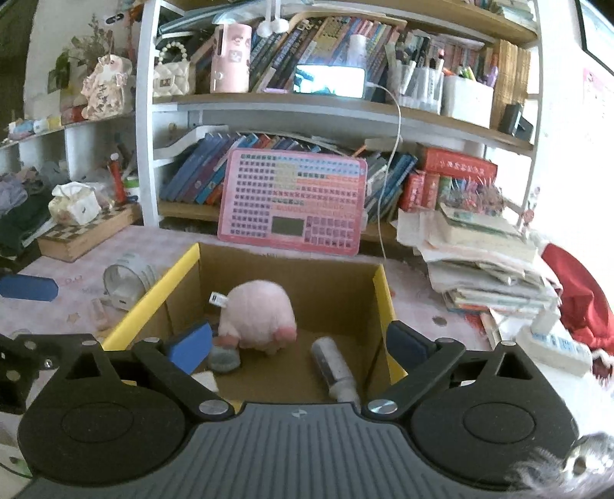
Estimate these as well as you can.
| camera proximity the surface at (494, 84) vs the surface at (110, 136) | the surface at (494, 84) |
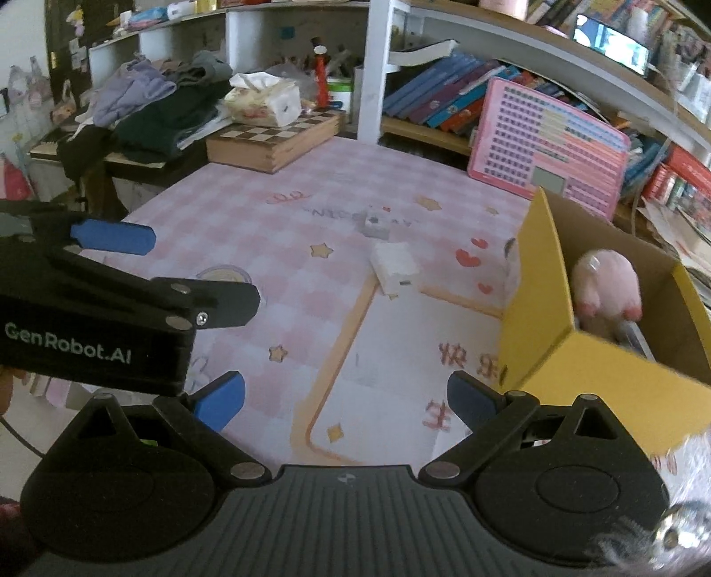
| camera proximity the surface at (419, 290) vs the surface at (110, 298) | the surface at (110, 298) |
